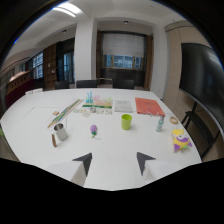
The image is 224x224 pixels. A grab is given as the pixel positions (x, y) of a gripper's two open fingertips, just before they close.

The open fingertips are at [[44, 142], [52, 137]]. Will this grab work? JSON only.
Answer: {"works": false, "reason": "finger_hits_object"}

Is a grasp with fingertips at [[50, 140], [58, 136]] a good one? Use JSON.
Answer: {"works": true}

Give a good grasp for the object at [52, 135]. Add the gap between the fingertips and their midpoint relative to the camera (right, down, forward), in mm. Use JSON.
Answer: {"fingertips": [[50, 137], [57, 139]], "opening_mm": 51, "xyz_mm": [-337, 151, 408]}

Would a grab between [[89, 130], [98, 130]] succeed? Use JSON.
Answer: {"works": true}

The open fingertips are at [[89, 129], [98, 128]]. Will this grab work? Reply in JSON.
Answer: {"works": true}

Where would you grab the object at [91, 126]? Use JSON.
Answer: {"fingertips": [[88, 130], [98, 130]]}

